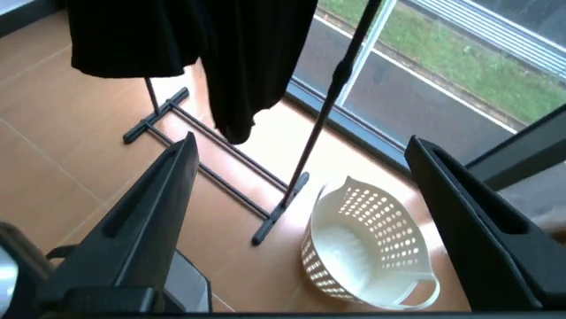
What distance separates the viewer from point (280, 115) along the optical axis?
56.71 inches

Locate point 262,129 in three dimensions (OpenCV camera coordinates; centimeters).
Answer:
(-9.9, -14.8, 138.7)

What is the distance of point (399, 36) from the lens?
1175 millimetres

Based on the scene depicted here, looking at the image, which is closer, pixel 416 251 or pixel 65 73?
pixel 416 251

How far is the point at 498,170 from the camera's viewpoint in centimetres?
111.2

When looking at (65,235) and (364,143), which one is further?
(364,143)

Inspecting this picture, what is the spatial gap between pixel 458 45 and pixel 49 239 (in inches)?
66.84

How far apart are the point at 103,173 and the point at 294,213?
814mm

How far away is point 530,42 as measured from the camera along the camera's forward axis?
966 millimetres

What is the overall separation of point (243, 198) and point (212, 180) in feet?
0.518

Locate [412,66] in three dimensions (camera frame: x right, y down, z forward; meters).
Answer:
(0.567, -0.409, 1.243)

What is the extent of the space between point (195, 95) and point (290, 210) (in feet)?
2.429

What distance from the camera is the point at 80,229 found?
1.069 m

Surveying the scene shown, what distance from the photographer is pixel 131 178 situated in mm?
1188

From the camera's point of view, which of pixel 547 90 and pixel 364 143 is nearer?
pixel 547 90

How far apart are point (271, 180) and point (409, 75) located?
774 mm

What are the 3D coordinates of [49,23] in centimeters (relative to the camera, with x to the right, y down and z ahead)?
(-121.3, -71.0, 145.5)

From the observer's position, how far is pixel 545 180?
1006 mm

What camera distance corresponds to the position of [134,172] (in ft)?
3.941

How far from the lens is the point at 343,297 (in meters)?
1.012

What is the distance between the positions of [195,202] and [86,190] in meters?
0.437
